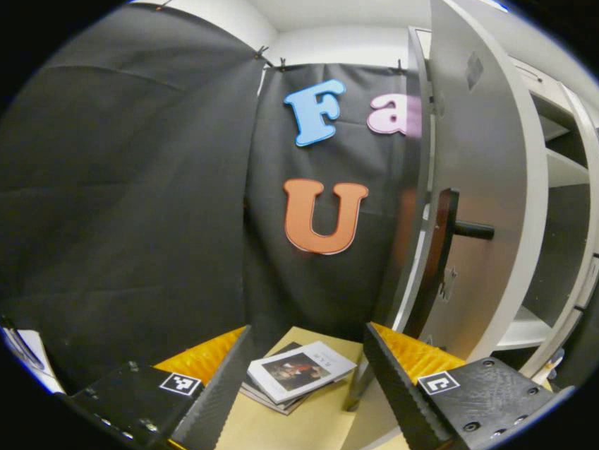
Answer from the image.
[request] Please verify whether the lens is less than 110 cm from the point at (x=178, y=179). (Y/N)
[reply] Y
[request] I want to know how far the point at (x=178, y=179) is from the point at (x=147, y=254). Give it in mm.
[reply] A string stretched from the point at (x=178, y=179) to the point at (x=147, y=254) would measure 273 mm.
